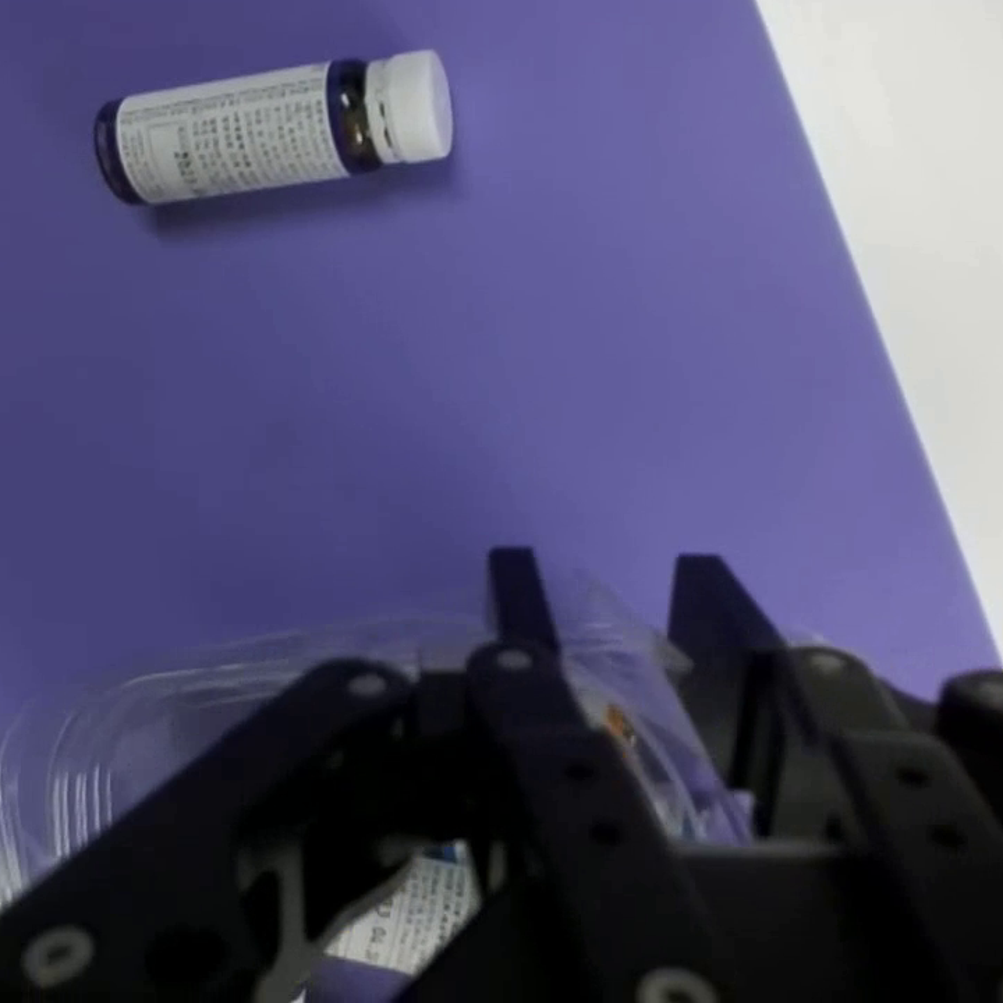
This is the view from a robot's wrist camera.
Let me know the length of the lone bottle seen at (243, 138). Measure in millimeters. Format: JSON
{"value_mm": 81}

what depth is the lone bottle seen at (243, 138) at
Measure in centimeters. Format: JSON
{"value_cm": 22.3}

